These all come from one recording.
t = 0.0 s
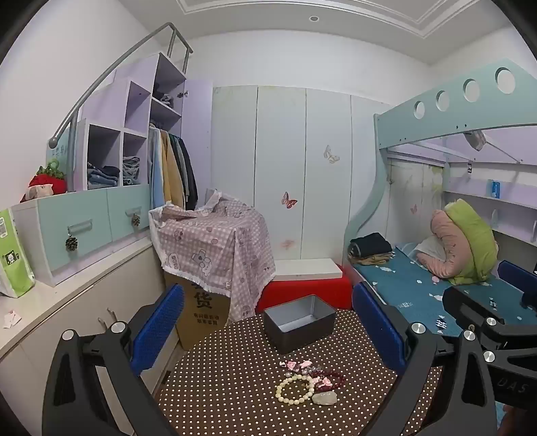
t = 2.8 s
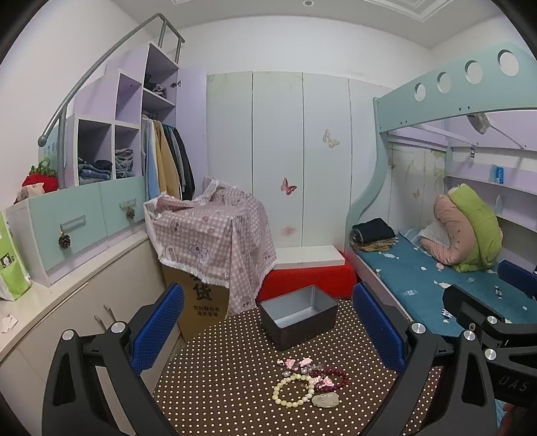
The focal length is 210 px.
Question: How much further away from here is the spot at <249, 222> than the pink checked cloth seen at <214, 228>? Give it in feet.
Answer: 0.9 ft

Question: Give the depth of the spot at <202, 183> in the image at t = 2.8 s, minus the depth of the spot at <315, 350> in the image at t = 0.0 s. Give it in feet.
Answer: 3.9 ft

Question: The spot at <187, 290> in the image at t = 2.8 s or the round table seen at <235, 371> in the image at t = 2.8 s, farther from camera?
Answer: the spot at <187, 290> in the image at t = 2.8 s

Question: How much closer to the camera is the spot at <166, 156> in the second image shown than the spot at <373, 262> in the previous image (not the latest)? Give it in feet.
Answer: 1.0 ft

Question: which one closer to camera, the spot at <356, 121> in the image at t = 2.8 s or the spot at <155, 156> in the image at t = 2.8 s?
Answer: the spot at <155, 156> in the image at t = 2.8 s

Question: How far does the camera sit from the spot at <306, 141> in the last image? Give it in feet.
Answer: 5.1 ft

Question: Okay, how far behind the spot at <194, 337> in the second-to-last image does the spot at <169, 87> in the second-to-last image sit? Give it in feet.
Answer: 1.0 ft

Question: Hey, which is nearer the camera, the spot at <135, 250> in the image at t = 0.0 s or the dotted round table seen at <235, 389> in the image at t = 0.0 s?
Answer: the dotted round table seen at <235, 389> in the image at t = 0.0 s

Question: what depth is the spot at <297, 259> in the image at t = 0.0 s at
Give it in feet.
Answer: 5.8 ft

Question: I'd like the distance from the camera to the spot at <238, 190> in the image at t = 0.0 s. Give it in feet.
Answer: 5.5 ft

